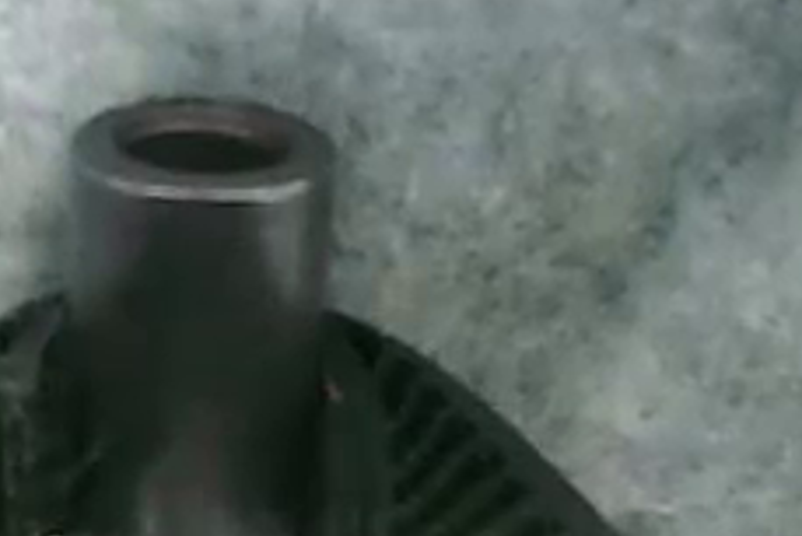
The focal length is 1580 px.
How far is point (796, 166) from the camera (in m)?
0.117
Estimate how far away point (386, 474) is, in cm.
10.2
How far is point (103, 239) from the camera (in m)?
0.104
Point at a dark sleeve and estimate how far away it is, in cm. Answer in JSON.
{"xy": [201, 292], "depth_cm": 10.3}
